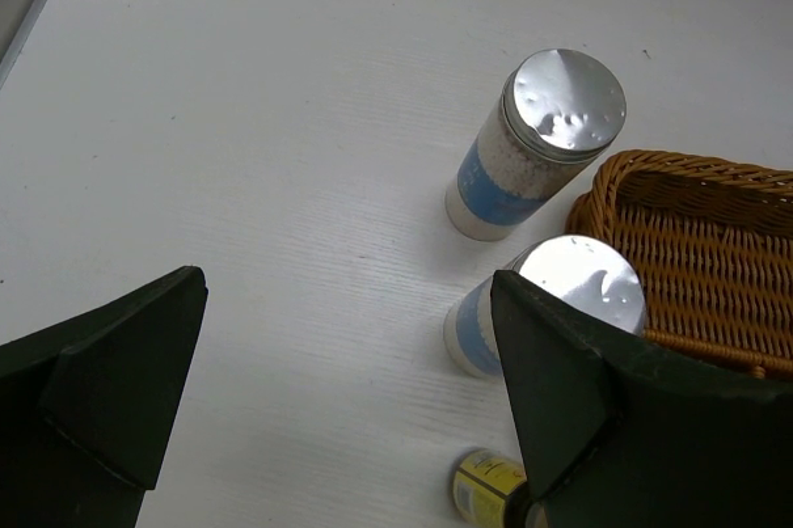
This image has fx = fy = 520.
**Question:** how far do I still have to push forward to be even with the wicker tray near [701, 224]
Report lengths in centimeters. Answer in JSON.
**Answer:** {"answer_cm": 16.1}

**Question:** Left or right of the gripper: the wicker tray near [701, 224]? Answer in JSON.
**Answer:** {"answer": "right"}

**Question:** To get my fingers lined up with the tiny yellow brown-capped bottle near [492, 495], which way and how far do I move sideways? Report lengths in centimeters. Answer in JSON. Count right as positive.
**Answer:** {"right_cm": 6.9}

